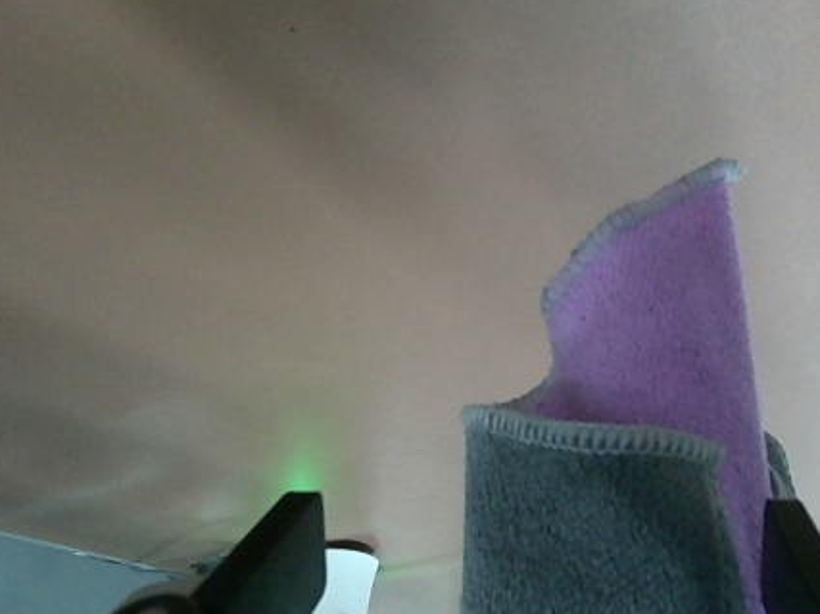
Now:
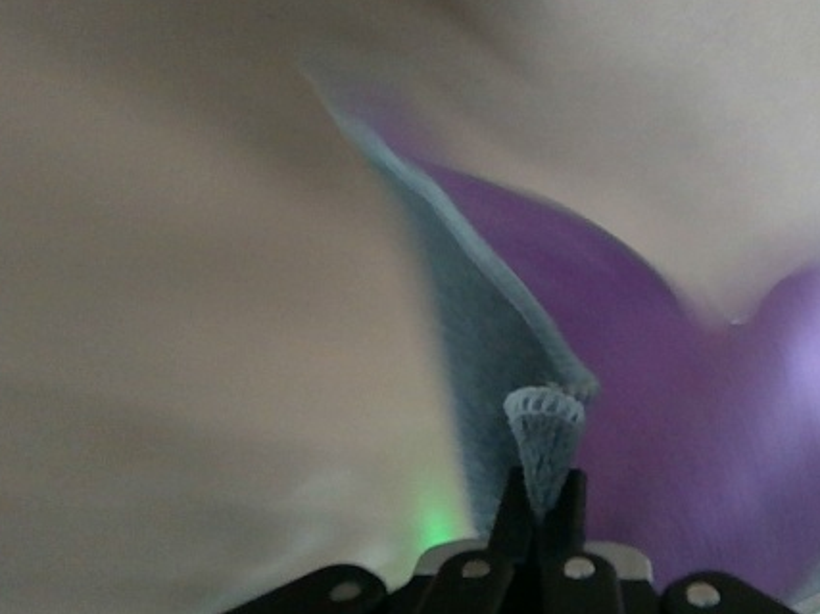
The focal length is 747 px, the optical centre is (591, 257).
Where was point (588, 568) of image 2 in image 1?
on the gripper
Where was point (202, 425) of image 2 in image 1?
[25, 304]
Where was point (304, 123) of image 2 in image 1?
out of view
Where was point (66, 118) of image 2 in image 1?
out of view
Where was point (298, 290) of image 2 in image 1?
[177, 168]
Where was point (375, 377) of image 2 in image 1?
[256, 302]
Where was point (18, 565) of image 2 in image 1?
out of view
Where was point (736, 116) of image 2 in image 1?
[761, 106]
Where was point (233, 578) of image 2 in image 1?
[40, 493]
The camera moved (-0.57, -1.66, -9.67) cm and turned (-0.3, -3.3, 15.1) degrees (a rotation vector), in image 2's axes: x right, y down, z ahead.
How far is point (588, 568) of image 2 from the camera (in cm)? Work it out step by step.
Match in image 1: it moves with the camera, so can't triangulate
Estimated depth ≈ 11.8 cm
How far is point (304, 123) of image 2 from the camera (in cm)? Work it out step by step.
Match in image 1: out of view, so can't triangulate
Estimated depth ≈ 41.7 cm
